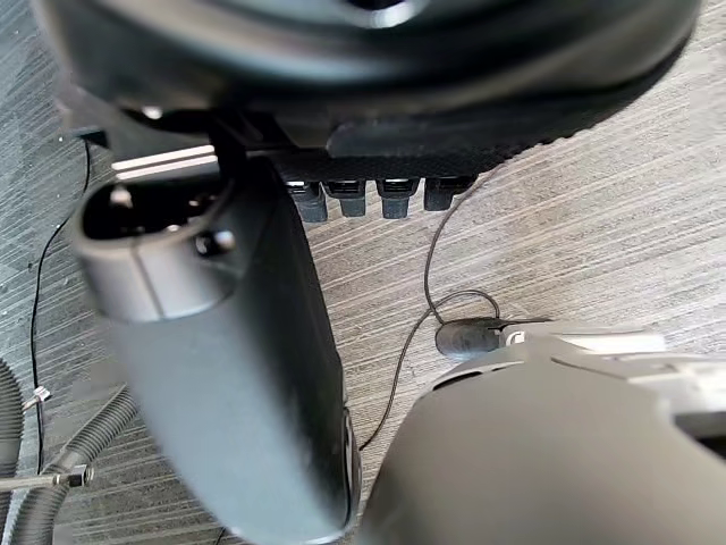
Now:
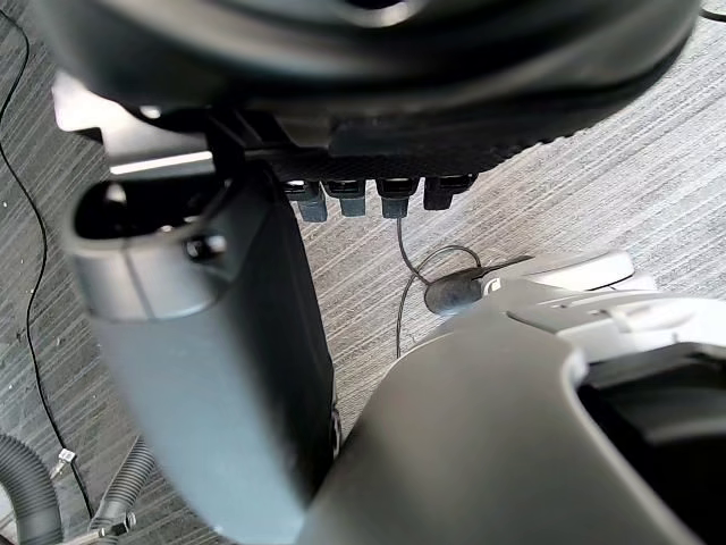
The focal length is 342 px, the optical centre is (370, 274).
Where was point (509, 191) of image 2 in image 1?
[546, 253]
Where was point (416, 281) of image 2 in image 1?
[432, 315]
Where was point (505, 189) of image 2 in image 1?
[542, 250]
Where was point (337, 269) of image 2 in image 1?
[356, 283]
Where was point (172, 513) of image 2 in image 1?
[121, 485]
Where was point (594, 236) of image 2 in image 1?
[620, 319]
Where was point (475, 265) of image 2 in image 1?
[494, 315]
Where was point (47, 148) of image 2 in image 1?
hidden
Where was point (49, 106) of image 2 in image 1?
hidden
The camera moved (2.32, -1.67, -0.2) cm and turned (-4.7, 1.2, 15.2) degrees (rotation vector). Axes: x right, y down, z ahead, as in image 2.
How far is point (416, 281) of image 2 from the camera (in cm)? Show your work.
In image 1: (432, 315)
Lens distortion: small
Without the rotation = (432, 315) rotated by (4.7, -1.2, -15.2) degrees = (429, 270)
Shift in x = 429 - 416 = 13 px
Pixels from centre = 429 - 370 = 59 px
Depth = (focal length * move right - pixels from centre * move ahead) / shift = (342 * 2.32 - 59 * (-0.2)) / 13 = (793.44 - (-11.8)) / 13 = 805.24 / 13 = 61.9 cm
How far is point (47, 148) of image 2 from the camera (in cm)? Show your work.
In image 1: hidden, so can't triangulate
Depth by eye ≈ 81.1 cm
